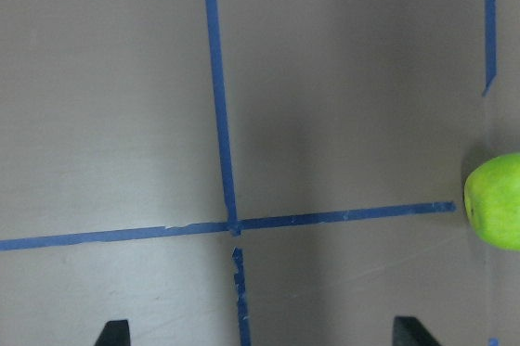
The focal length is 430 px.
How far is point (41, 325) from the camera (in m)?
0.410
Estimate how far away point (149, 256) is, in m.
0.403
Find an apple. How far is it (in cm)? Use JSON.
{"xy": [492, 187], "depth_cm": 36.2}
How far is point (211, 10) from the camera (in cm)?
37.6
